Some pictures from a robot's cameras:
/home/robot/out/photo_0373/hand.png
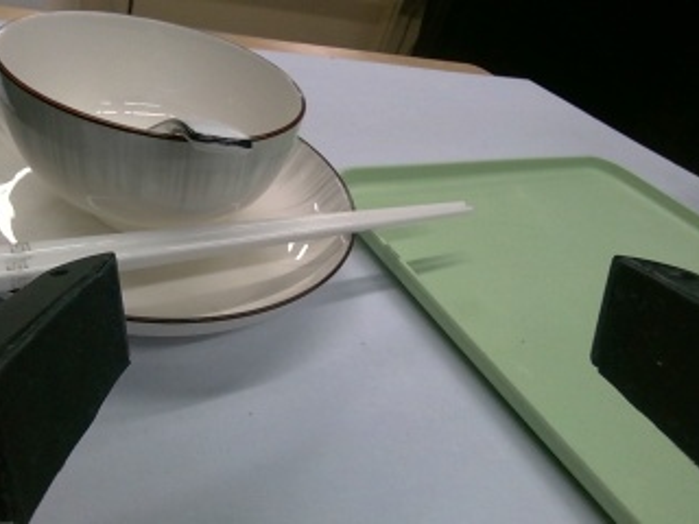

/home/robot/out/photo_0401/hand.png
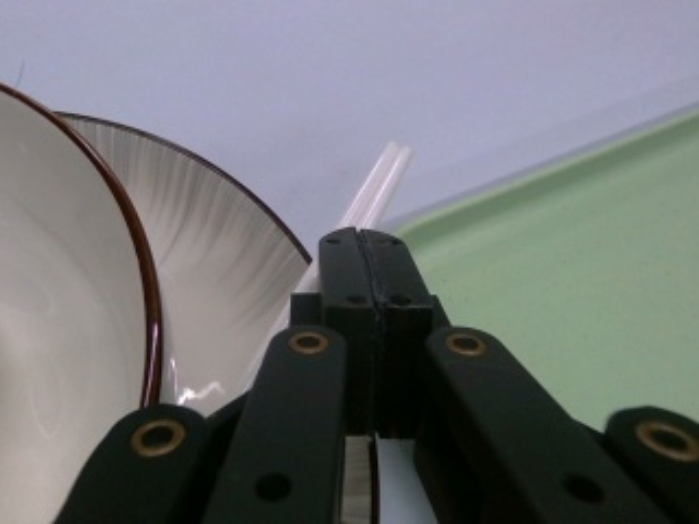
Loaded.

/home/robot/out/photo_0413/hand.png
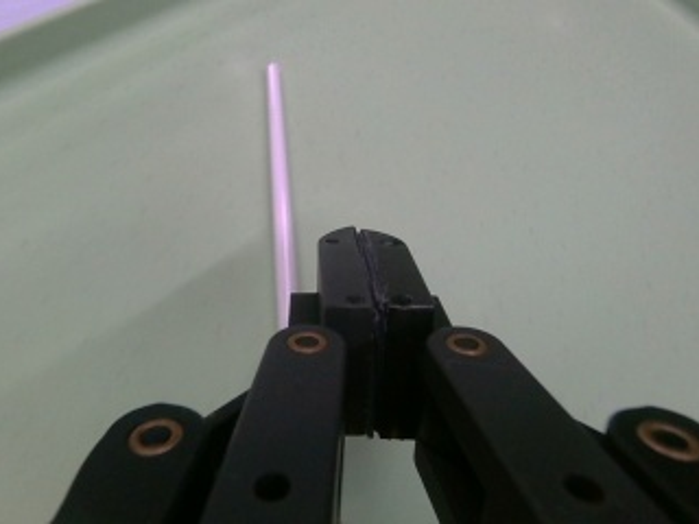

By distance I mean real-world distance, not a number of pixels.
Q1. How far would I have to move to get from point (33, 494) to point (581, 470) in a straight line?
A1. From point (33, 494) to point (581, 470) it is 9.9 cm.

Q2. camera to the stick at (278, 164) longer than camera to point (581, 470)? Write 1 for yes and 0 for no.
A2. 1

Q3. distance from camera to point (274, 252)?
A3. The z-distance from the camera to point (274, 252) is 12.2 cm.

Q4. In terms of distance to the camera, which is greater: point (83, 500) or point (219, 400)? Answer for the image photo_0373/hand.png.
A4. Ranking point (83, 500) and point (219, 400) by depth, the farther comes out as point (219, 400).

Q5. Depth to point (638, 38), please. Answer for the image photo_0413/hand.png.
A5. The distance from the camera to point (638, 38) is 19.8 cm.

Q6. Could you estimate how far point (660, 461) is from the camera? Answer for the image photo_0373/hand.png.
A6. The camera is separated from point (660, 461) by 22.0 cm.

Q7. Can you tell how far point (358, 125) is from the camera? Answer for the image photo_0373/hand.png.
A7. The distance between the lens and point (358, 125) is 39.7 cm.

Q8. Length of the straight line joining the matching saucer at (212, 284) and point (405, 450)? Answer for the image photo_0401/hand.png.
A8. The Euclidean distance from the matching saucer at (212, 284) to point (405, 450) measures 7.0 cm.

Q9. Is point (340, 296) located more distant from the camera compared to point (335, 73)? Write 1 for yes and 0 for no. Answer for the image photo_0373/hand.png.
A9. 0

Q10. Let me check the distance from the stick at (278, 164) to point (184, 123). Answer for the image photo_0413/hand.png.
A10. The 3D distance between the stick at (278, 164) and point (184, 123) comes to 2.9 cm.

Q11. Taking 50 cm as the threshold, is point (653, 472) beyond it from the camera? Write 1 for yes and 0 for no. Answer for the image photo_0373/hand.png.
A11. 0

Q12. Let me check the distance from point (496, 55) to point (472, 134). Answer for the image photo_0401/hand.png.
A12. The vector from point (496, 55) to point (472, 134) has a length of 5.3 cm.

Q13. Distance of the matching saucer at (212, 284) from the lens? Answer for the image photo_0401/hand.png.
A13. Looking through the camera, the matching saucer at (212, 284) is about 13.0 cm away.

